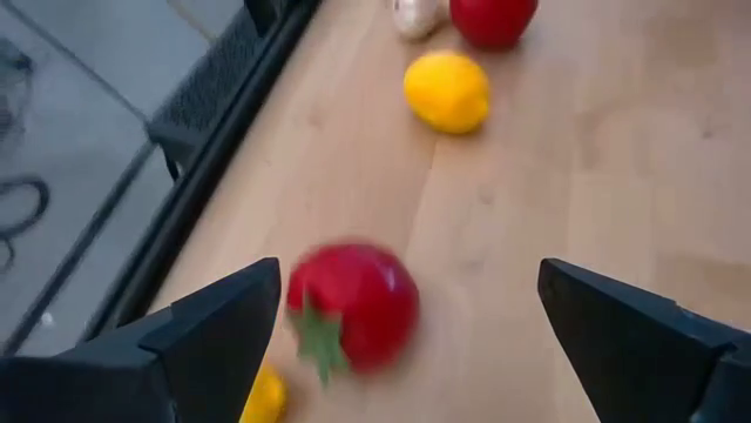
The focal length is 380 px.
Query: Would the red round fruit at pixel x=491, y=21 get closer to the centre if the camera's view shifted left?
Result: no
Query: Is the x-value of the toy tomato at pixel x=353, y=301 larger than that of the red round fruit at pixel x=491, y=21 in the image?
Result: no
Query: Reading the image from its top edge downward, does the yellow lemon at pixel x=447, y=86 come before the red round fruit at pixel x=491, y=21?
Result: no
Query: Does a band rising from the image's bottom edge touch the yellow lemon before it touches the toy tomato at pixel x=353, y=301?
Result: no
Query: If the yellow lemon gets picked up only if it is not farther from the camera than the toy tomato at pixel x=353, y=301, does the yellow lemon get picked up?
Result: no
